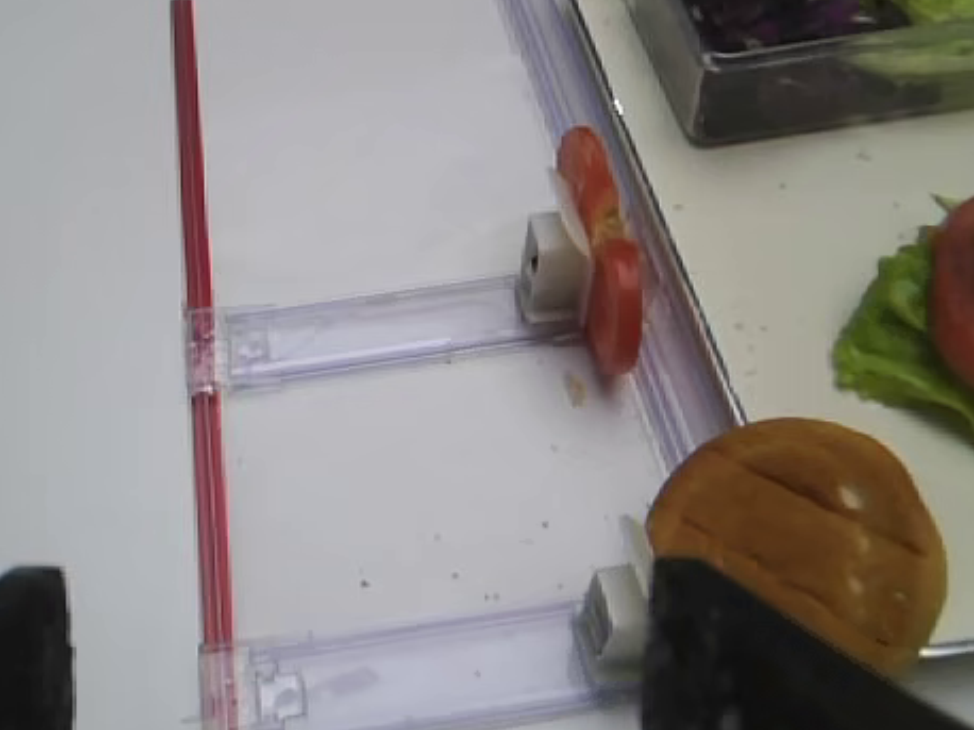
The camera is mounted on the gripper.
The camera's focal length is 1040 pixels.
Operator: For a viewer looking at a mirror reflection of this photo, which item sits on the right-hand side, the red strip or the lettuce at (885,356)? Return JSON.
Robot: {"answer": "the red strip"}
Operator: To approach the lettuce from the side facing the red strip, do I come in from the right or left, in the camera view? Return JSON.
Robot: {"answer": "left"}
Operator: If y grows downward from the top of the photo, does the lettuce have a bigger y than the red strip? Return JSON.
Robot: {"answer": "no"}
